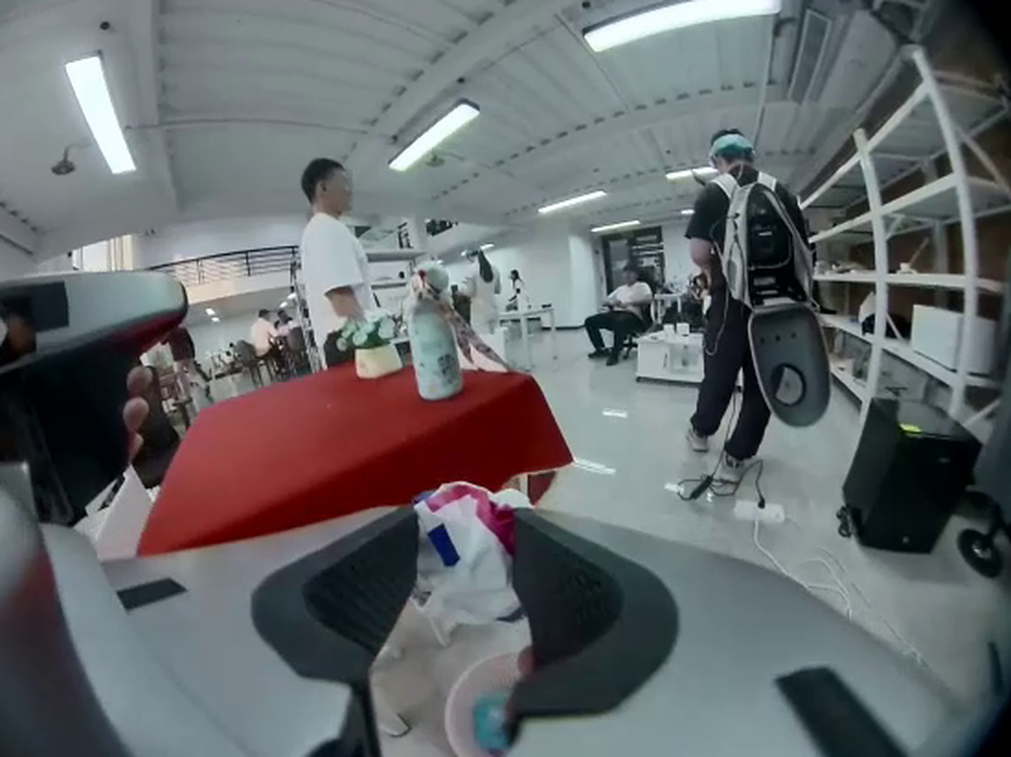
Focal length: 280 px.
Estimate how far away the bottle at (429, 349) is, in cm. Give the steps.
Actual span: about 6.7 cm
Opposite edges: (413, 352), (456, 345)
Span in pixels = sqrt((456 - 413)^2 + (352 - 345)^2) = 44 px
Depth = focal length * actual span / span in pixels = 280 * 6.7 / 44 = 42.6 cm
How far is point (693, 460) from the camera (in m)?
1.225
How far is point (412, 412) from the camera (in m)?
0.401
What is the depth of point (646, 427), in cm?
166.9
